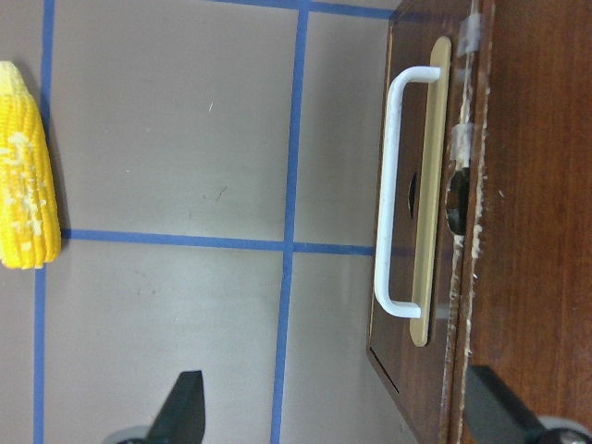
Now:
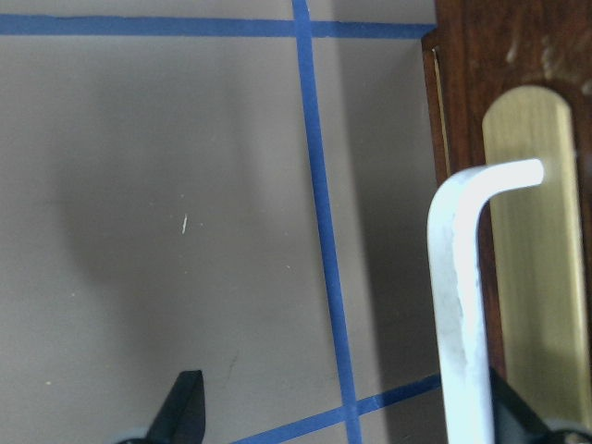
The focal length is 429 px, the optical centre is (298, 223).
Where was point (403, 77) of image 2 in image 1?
[369, 43]
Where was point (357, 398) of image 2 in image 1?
[294, 240]
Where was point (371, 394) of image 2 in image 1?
[304, 241]
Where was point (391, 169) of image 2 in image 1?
[347, 102]
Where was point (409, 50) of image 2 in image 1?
[377, 26]
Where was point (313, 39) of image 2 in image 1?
[309, 12]
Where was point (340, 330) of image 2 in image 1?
[291, 194]
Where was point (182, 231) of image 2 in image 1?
[209, 110]
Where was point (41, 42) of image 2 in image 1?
out of view
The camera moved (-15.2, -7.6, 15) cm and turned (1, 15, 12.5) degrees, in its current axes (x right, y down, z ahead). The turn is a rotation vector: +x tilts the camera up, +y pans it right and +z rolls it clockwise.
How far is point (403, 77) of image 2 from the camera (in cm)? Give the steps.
In image 1: (369, 43)
Lens distortion: small
Corrected for the turn = (369, 43) rotated by (-1, -15, -12.5) degrees = (217, 52)
Disparity in x = 217 - 403 = -186 px
Pixels from centre = 217 - 298 = -81 px
Depth = (focal length · move right - pixels from centre · move ahead) / disparity = (429 · (-15.2) - (-81) · 15) / (-186) = (-6520.8 - (-1215)) / (-186) = -5305.8 / (-186) = 28.5 cm
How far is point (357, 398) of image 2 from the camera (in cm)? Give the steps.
In image 1: (294, 240)
Lens distortion: small
Corrected for the turn = (294, 240) rotated by (-1, -15, -12.5) degrees = (184, 261)
Disparity in x = 184 - 357 = -173 px
Pixels from centre = 184 - 298 = -114 px
Depth = (focal length · move right - pixels from centre · move ahead) / disparity = (429 · (-15.2) - (-114) · 15) / (-173) = (-6520.8 - (-1710)) / (-173) = -4810.8 / (-173) = 27.8 cm
